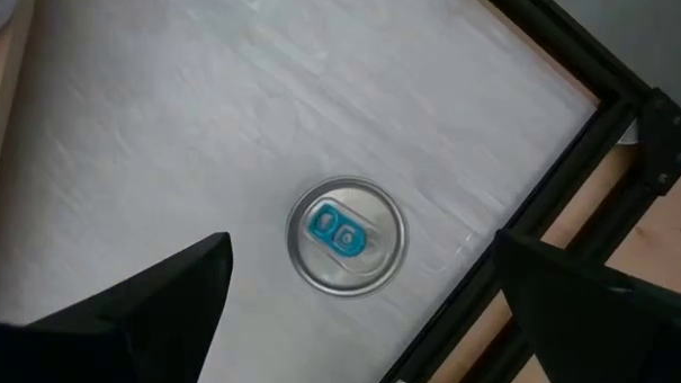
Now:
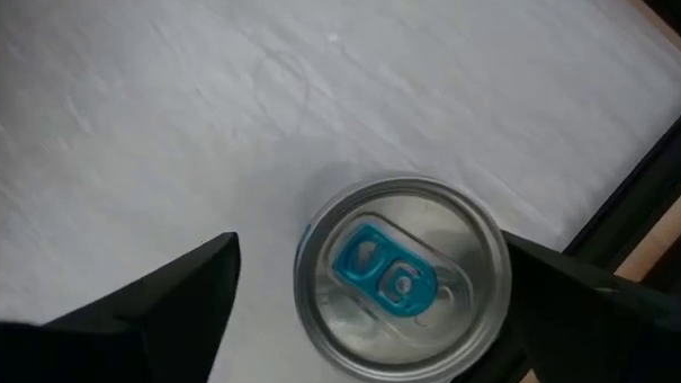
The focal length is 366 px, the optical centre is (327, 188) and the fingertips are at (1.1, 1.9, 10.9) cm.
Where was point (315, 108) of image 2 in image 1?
[303, 133]
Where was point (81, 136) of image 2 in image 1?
[123, 154]
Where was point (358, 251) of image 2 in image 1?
[322, 219]
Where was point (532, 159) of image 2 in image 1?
[468, 167]
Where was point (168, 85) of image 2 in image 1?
[189, 116]
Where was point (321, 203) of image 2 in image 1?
[299, 195]
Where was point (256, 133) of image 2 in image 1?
[257, 152]
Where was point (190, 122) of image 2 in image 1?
[206, 144]
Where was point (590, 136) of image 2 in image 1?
[511, 150]
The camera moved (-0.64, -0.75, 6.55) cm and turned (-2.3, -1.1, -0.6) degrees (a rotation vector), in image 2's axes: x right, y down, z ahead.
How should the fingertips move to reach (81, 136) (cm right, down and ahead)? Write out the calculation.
Match in image 1: (123, 154)
Lens distortion: small
Without the rotation = (123, 154) rotated by (2.3, 1.1, 0.6) degrees = (132, 137)
Parallax in x = 132 - 81 = 51 px
Pixels from centre = 132 - 327 = -195 px
Depth = (focal length * move right - pixels from centre * move ahead) / parallax = (366 * (-0.64) - (-195) * 6.55) / 51 = (-234.24 - (-1277.25)) / 51 = 1043.01 / 51 = 20.5 cm
Right of the camera: about -13.9 cm
Down from the camera: about -2.9 cm
Offset = (right, down, depth) - fingertips = (-13.9, -2.9, 20.5) - (1.1, 1.9, 10.9) = (-15.0, -4.8, 9.6) cm
Is that point where the fingertips would close? no
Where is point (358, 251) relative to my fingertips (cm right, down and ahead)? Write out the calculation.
Match in image 1: (322, 219)
Lens distortion: small
Without the rotation = (322, 219) rotated by (2.3, 1.1, 0.6) degrees = (329, 204)
Parallax in y = 204 - 251 = -47 px
Pixels from centre = 204 - 188 = 16 px
Depth = (focal length * move down - pixels from centre * move ahead) / parallax = (366 * (-0.75) - 16 * 6.55) / (-47) = (-274.5 - 104.8) / (-47) = -379.3 / (-47) = 8.1 cm
Right of the camera = (x - centre x) * depth / focal length = (358 - 327) * 8.1 / 366 = 0.7 cm
Down from the camera = (y - centre y) * depth / focal length = (251 - 188) * 8.1 / 366 = 1.4 cm
Offset = (right, down, depth) - fingertips = (0.7, 1.4, 8.1) - (1.1, 1.9, 10.9) = (-0.4, -0.5, -2.8) cm
Is that point where the fingertips would close? maybe
